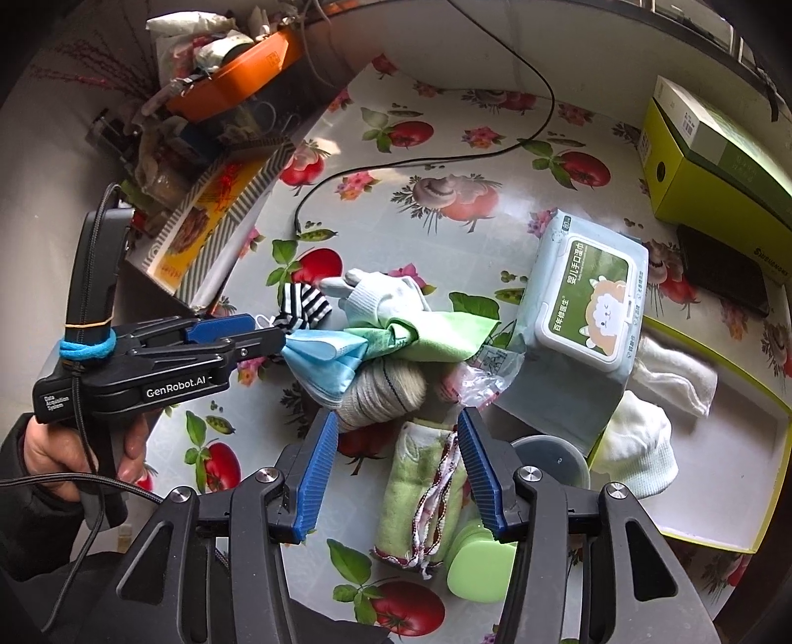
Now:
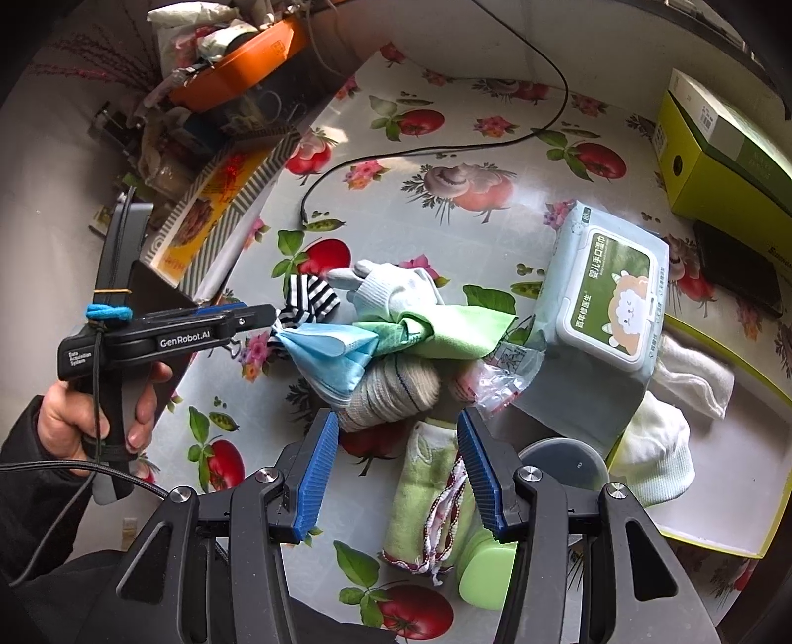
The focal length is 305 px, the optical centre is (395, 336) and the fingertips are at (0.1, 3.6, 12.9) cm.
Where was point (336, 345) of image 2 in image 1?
[328, 349]
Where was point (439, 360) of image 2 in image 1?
[425, 363]
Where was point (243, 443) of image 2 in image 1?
[239, 446]
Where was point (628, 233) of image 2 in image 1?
[608, 239]
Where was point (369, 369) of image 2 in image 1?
[359, 372]
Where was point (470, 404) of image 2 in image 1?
[454, 404]
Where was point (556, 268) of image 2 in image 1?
[536, 274]
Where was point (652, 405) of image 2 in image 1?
[633, 404]
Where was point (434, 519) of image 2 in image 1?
[422, 514]
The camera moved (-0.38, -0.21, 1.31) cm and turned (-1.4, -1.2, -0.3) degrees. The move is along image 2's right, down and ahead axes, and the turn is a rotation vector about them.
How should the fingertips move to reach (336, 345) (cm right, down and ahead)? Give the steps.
Same point in image 1: (328, 349)
Lens distortion: small
Corrected for the turn = (328, 349) rotated by (1.4, 1.2, 0.3) degrees = (335, 341)
Disparity in y = 341 - 345 = -4 px, too small to triangulate
Estimated depth ≈ 19.9 cm
Right of the camera = (x - centre x) × depth / focal length = (336 - 395) × 19.9 / 305 = -3.8 cm
Down from the camera = (y - centre y) × depth / focal length = (345 - 336) × 19.9 / 305 = 0.6 cm
From the fingertips = (right, down, depth) - fingertips = (-3.8, 0.6, 19.9) - (0.1, 3.6, 12.9) = (-3.9, -3.0, 7.0) cm
Is that point where the fingertips would close? no
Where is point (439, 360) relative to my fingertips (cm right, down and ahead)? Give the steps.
Same point in image 1: (425, 363)
Lens distortion: small
Corrected for the turn = (425, 363) rotated by (1.4, 1.2, 0.3) degrees = (431, 356)
Disparity in x = 431 - 439 = -8 px, too small to triangulate
Estimated depth ≈ 21.0 cm
Right of the camera = (x - centre x) × depth / focal length = (439 - 395) × 21.0 / 305 = 3.0 cm
Down from the camera = (y - centre y) × depth / focal length = (360 - 336) × 21.0 / 305 = 1.7 cm
From the fingertips = (right, down, depth) - fingertips = (3.0, 1.7, 21.0) - (0.1, 3.6, 12.9) = (2.9, -1.9, 8.1) cm
Is that point where the fingertips would close? no
